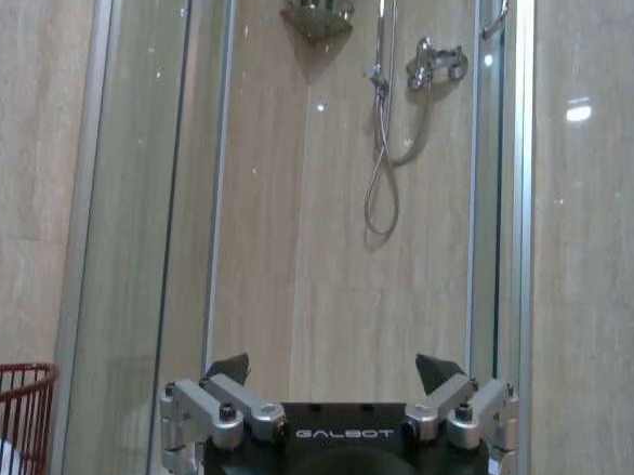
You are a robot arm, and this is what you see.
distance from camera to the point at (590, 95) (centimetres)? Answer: About 101.4 cm
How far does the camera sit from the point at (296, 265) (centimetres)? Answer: About 153.1 cm
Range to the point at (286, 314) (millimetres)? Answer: About 1470 mm
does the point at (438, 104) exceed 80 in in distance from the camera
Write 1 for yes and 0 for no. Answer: 0
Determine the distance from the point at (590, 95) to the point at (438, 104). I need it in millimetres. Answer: About 433 mm
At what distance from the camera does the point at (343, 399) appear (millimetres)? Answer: About 1326 mm
